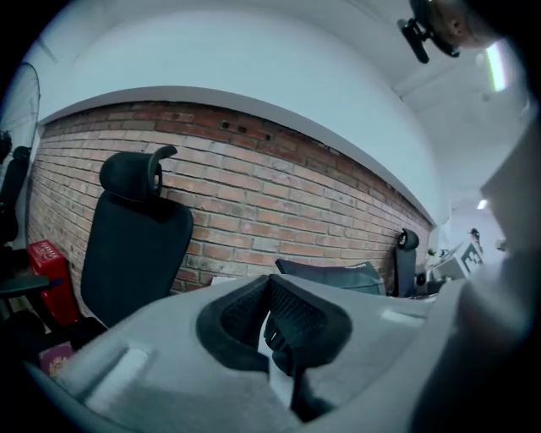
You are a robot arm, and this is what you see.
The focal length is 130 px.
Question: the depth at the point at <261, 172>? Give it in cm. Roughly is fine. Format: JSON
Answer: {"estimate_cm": 51}

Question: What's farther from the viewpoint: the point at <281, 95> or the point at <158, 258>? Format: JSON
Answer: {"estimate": "point at <281, 95>"}

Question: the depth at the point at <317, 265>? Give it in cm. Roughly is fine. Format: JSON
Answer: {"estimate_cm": 59}

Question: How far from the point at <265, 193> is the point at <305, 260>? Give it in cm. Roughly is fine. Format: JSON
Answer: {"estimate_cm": 36}

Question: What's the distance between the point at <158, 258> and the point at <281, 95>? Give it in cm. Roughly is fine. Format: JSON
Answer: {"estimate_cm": 63}

